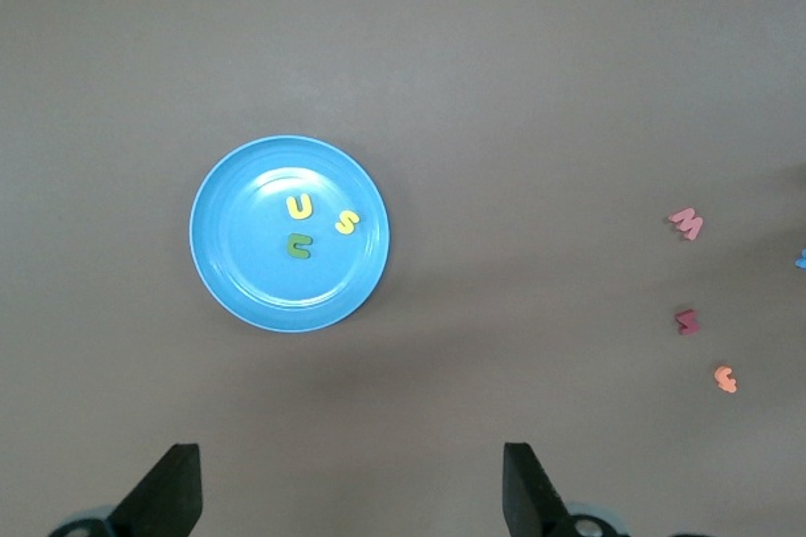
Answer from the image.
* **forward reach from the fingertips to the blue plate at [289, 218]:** 0.37 meters
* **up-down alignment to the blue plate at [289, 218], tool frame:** up: 0.07 meters
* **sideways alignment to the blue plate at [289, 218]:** left: 0.09 meters
